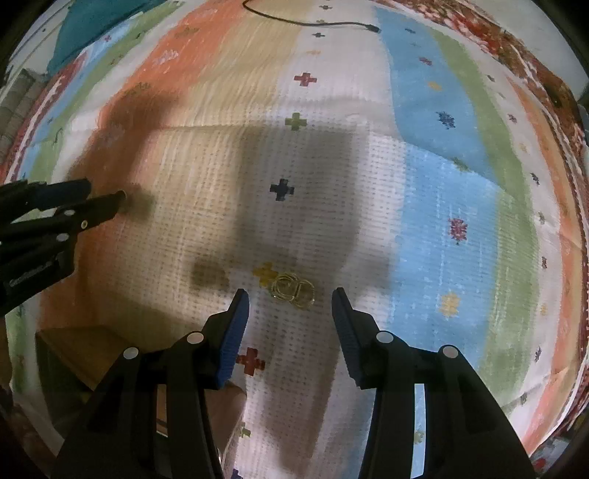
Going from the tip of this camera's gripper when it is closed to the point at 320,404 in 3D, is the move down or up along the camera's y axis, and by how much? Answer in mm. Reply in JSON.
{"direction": "down", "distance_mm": 68}

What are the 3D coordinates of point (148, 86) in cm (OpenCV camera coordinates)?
(-16.3, -17.3, 16.9)

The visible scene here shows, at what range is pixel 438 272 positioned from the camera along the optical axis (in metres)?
0.14

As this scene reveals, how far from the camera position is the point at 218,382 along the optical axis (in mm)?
64

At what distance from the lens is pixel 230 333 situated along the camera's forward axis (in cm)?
8.6

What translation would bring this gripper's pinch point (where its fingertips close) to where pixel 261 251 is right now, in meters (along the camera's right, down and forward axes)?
(-0.021, -0.030, 0.012)

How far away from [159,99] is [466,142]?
0.31 metres

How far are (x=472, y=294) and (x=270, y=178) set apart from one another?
0.18 m

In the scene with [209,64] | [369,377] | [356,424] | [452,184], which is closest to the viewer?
[369,377]

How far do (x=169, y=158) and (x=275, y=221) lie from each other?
10.2cm

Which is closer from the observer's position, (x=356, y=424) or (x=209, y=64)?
(x=356, y=424)

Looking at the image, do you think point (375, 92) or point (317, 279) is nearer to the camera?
point (317, 279)

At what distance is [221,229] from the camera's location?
5.65 inches

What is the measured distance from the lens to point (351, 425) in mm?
113

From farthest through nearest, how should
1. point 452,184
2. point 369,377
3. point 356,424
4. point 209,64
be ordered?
point 209,64, point 452,184, point 356,424, point 369,377

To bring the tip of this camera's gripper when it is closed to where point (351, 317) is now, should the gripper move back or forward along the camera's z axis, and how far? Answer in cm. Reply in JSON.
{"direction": "back", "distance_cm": 3.7}

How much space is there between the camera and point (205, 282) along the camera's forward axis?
13.6 cm

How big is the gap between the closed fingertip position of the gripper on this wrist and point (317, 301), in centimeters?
1.4

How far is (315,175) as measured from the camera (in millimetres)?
149

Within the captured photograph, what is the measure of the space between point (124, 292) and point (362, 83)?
0.27 metres

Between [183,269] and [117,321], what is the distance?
0.08 meters

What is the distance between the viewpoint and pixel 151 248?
138mm

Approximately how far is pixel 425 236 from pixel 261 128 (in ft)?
0.47

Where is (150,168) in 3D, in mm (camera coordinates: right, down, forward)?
(-117, -59, 151)

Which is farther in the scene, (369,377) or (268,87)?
(268,87)

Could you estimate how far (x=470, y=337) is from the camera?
0.424 feet

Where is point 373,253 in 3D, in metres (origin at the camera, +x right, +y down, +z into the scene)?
(0.051, 0.008, 0.139)
